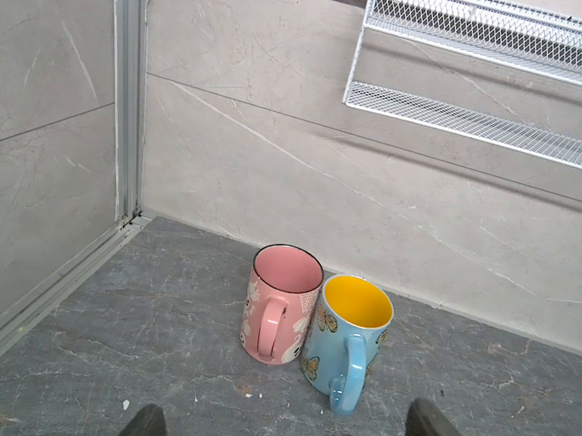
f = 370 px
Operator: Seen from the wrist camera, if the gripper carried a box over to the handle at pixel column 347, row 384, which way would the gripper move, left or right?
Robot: right
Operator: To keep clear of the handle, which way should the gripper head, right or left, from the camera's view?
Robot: left
